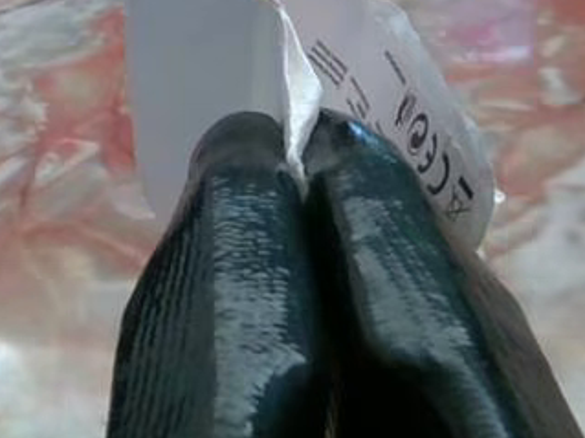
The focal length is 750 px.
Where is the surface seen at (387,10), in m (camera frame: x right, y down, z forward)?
(0.016, -0.036, 0.133)

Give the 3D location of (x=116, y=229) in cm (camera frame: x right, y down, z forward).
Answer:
(-7.6, 0.5, 31.6)

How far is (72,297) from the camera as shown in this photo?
0.924 feet

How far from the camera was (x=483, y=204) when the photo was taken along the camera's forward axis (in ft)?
0.468

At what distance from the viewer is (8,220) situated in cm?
33.6

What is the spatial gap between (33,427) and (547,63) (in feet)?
0.953

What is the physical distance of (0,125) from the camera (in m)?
0.430

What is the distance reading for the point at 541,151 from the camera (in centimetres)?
31.7

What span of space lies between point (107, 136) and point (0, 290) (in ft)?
0.416

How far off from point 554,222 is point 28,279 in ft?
0.657

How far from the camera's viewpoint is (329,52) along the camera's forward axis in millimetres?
129

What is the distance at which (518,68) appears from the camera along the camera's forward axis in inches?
14.98

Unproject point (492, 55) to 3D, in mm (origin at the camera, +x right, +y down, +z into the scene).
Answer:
(100, -83, 397)

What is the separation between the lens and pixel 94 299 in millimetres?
279

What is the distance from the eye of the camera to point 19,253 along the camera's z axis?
12.27 inches

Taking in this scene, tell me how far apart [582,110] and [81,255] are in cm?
22.1
